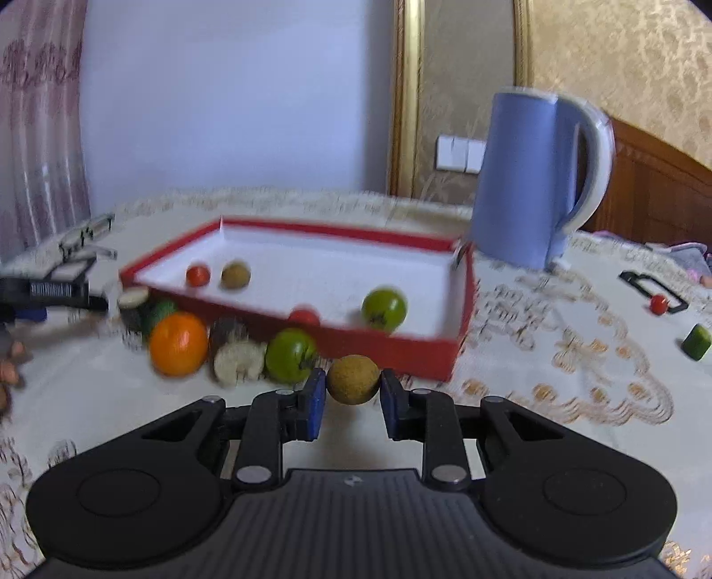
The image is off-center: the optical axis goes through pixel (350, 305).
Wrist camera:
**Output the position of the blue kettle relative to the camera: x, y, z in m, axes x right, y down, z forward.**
(0.214, -0.102, 0.361)

